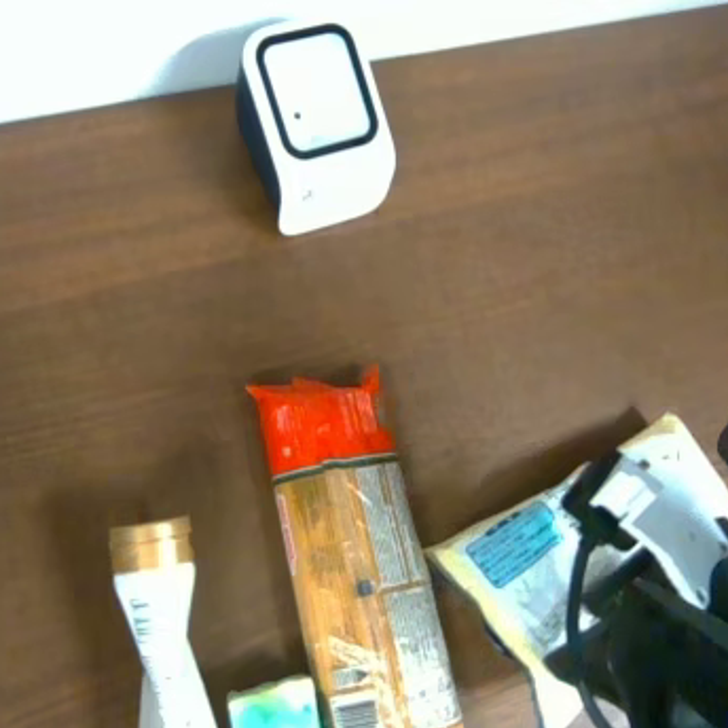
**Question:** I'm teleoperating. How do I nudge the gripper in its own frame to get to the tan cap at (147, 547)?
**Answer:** 7.5 cm left; 18.2 cm down; 23.6 cm forward

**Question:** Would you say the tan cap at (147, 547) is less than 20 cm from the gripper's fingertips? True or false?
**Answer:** false

